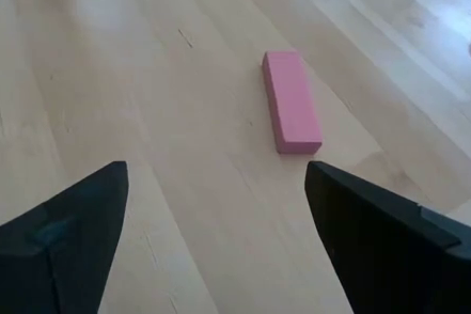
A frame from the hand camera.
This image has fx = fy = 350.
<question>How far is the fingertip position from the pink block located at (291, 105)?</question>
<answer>approx. 127mm</answer>
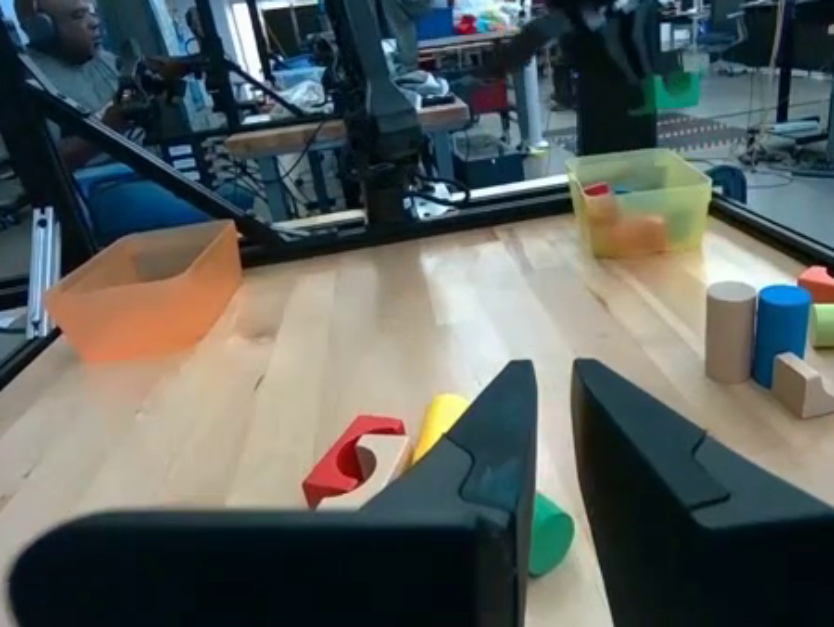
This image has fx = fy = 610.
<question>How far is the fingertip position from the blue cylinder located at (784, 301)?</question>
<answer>approx. 305mm</answer>
